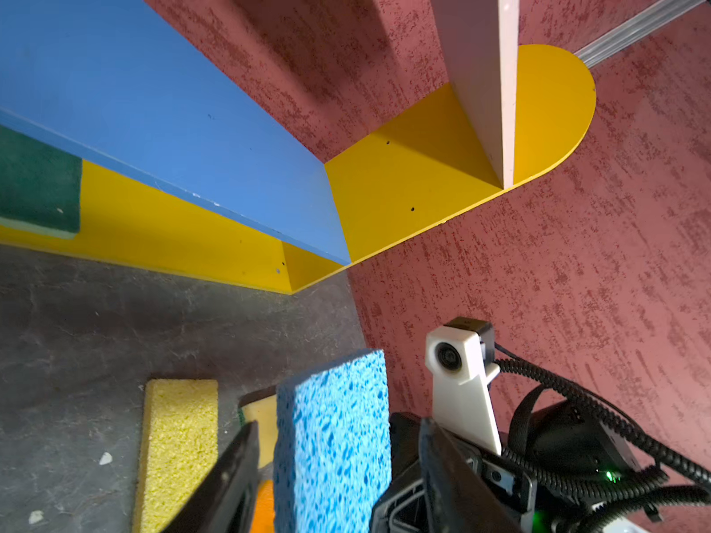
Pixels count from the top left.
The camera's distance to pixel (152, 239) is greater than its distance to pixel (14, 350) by 12 cm.
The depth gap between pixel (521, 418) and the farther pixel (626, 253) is 40 cm.
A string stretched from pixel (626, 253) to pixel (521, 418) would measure 60 cm.
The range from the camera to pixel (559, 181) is 72 cm.
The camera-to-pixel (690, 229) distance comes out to 62 cm.
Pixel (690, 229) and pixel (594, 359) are 29 cm apart.
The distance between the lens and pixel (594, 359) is 65 cm.
